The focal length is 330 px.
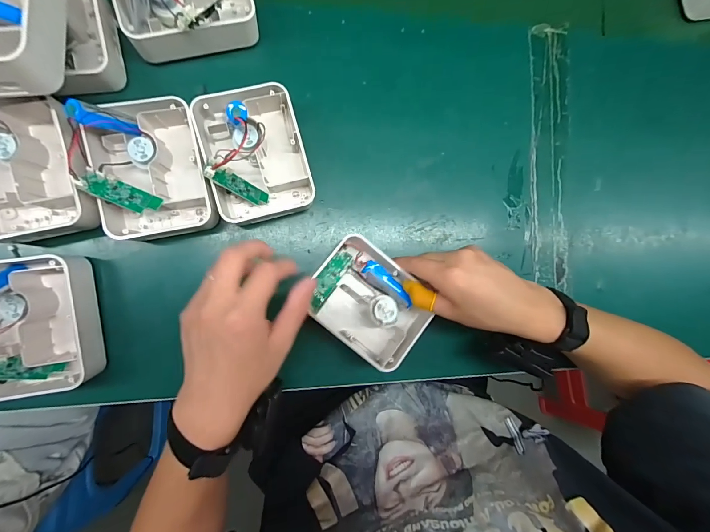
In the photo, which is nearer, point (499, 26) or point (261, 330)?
point (261, 330)

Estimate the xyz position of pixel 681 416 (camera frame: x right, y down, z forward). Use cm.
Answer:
(26.2, 12.0, 26.8)

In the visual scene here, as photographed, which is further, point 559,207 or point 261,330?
point 559,207

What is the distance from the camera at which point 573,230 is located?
43.8 cm

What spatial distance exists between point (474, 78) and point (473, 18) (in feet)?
0.26

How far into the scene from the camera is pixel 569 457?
0.30m

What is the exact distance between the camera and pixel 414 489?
360 millimetres

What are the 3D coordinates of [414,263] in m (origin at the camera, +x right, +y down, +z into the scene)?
(0.061, -0.003, 0.343)

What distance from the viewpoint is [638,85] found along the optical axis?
479 mm

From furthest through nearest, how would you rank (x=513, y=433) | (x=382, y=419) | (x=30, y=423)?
(x=30, y=423), (x=382, y=419), (x=513, y=433)

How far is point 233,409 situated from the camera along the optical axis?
26.1cm

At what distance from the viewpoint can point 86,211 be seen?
319 mm

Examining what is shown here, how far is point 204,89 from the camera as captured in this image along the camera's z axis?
37.0 centimetres

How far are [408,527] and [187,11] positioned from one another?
0.50m

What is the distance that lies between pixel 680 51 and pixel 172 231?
29.43 inches

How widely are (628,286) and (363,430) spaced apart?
406 mm

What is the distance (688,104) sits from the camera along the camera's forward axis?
473 mm

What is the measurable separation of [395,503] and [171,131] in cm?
46.4

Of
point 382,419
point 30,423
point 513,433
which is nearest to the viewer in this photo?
point 513,433

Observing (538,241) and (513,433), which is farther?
(538,241)

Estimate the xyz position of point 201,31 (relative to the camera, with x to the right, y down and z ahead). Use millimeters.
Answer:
(-151, -230, 327)

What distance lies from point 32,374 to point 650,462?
54.1 centimetres

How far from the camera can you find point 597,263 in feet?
1.45
